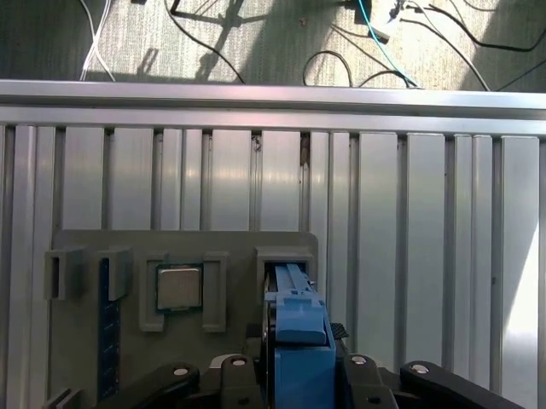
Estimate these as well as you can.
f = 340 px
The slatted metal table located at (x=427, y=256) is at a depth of 27.8 cm.
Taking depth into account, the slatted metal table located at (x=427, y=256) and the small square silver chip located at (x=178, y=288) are 20.1 cm apart.
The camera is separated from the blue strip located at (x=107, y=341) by 24.6 cm.
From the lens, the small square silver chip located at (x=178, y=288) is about 25.4 cm away.
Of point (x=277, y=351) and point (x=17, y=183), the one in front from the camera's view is point (x=277, y=351).
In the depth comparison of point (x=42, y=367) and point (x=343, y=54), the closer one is point (x=42, y=367).
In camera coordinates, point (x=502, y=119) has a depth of 27.9 cm.
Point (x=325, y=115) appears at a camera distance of 27.8 cm.
